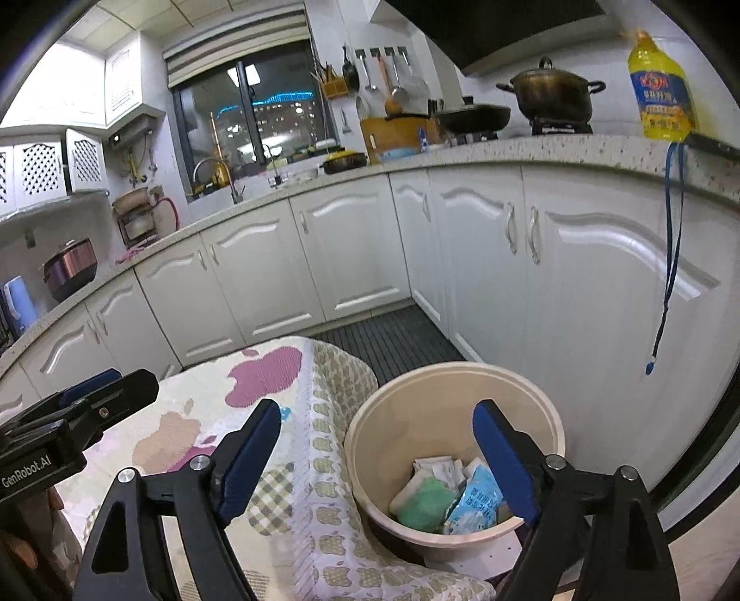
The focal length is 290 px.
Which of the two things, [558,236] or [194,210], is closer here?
[558,236]

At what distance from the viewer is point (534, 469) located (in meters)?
0.065

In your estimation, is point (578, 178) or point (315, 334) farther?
point (315, 334)

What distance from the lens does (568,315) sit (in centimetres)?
41.9

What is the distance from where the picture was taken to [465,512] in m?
0.342

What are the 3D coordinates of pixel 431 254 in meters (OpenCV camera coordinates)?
(0.223, -0.277, 1.031)

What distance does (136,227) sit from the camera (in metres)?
1.280

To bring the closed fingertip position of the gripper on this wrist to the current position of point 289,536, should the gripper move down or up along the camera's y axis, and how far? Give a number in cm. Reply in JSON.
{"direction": "down", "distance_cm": 12.9}

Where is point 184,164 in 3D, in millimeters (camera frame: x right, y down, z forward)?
(-1284, -1129, 1402)

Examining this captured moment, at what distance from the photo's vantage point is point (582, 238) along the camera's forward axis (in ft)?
1.084

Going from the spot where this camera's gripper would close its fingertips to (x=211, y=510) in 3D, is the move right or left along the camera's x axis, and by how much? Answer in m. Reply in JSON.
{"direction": "left", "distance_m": 0.041}

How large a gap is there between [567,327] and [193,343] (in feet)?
5.412

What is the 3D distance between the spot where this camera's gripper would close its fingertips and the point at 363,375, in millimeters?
455

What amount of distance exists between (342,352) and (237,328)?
1.082m

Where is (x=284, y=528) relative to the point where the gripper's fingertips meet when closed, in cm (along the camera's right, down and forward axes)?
(-7.3, 12.6, 5.5)

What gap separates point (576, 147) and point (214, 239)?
54.03 inches

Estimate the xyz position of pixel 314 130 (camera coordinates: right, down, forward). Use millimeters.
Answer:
(-386, -1325, 1547)

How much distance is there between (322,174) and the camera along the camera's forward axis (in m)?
1.485

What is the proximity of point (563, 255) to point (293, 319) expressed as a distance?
128.8cm

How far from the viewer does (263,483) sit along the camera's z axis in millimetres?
226

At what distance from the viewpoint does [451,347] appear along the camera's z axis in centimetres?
115.6

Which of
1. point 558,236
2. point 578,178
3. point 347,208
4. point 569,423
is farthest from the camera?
point 347,208

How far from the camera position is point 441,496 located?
1.168 ft

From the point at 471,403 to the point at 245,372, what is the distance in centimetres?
35.3

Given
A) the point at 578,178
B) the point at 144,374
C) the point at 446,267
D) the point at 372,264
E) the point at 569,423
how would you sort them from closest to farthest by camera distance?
1. the point at 144,374
2. the point at 578,178
3. the point at 569,423
4. the point at 446,267
5. the point at 372,264

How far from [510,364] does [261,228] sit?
1.153 meters

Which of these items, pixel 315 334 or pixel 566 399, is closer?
pixel 566 399
